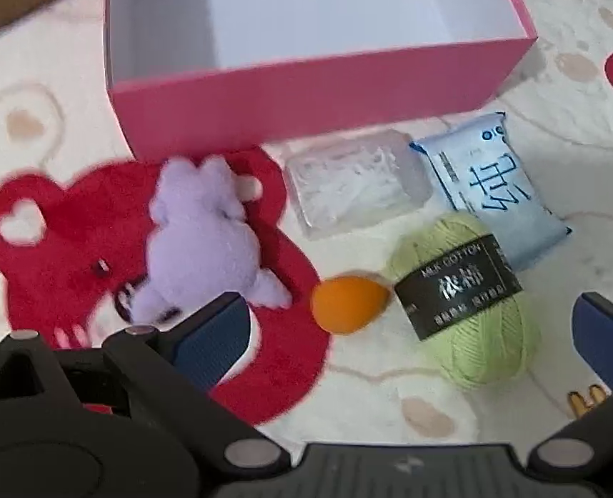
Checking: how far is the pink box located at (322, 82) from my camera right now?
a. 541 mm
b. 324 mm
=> b.
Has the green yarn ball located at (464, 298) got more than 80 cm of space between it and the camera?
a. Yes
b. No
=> b.
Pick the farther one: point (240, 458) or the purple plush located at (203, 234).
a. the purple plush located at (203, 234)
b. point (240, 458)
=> a.
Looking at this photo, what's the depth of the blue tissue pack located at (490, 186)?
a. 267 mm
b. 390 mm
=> b.
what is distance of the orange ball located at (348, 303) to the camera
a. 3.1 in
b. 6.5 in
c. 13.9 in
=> c.
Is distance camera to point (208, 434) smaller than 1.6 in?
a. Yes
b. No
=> b.
